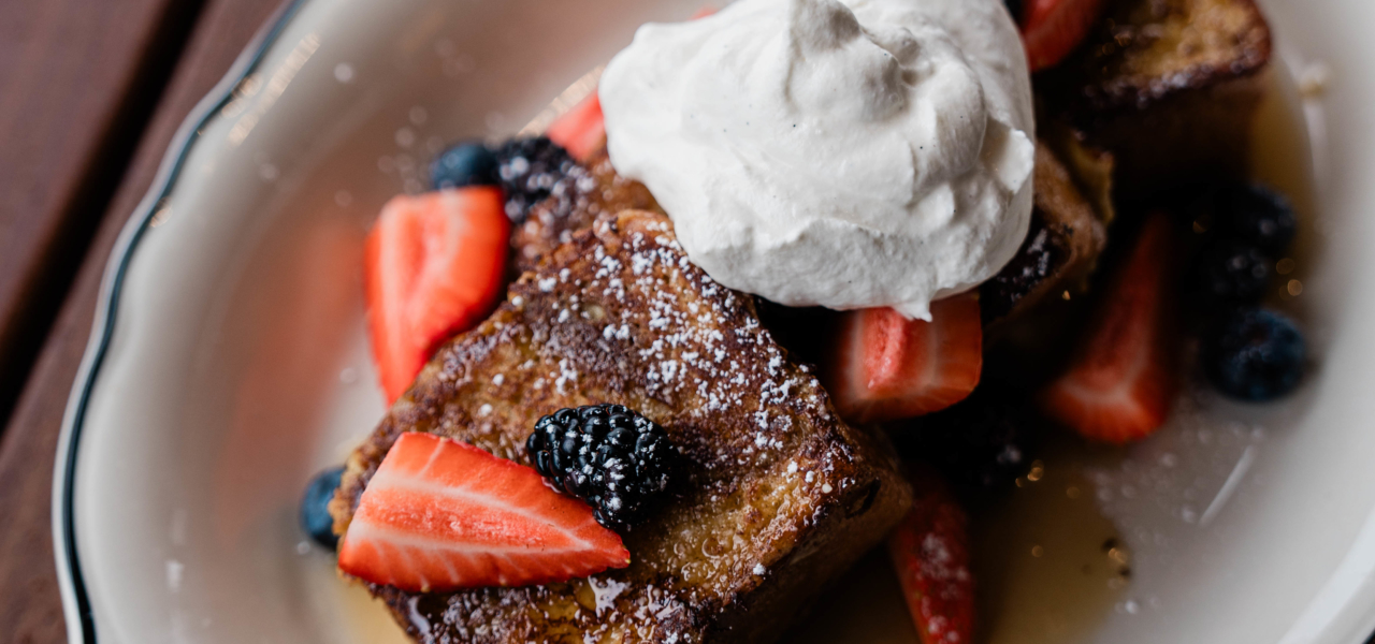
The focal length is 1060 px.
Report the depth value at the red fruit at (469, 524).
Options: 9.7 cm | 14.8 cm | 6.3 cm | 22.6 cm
14.8 cm
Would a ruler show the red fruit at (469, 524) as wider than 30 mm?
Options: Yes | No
No
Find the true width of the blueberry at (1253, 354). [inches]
0.6 in
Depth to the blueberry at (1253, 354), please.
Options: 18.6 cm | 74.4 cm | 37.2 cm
18.6 cm
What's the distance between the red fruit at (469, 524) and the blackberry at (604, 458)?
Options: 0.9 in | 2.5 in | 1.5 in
0.9 in
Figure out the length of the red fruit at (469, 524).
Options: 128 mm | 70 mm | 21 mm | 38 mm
38 mm
